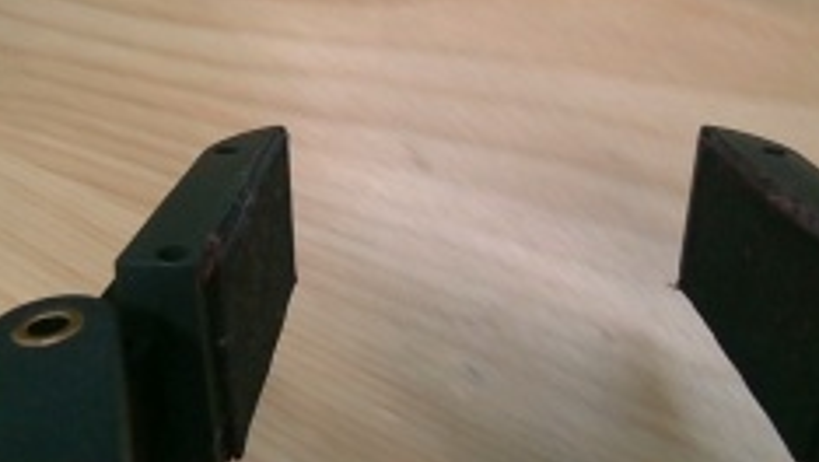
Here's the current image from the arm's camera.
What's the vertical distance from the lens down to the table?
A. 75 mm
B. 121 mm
B
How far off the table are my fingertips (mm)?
22 mm
